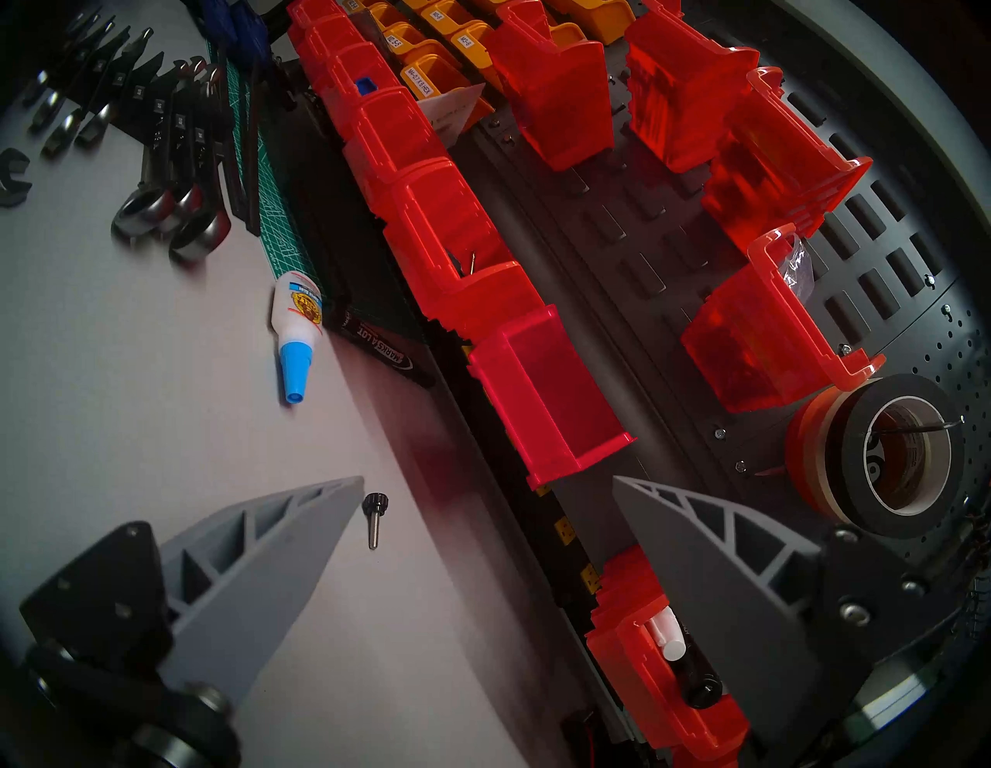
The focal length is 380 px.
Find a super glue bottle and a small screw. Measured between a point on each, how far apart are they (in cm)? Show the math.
Super glue bottle: pixel (297, 307), depth: about 23.4 cm
Small screw: pixel (376, 502), depth: about 21.8 cm
Offset across the image: about 13.2 cm
Depth offset = 23.4 - 21.8 = 1.6 cm
Distance = sqrt(offset across the image^2 + depth offset^2) = sqrt(13.2^2 + 1.6^2) = 13.3 cm
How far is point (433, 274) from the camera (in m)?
0.240
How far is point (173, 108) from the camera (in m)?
0.194
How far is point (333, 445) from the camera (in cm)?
22.8
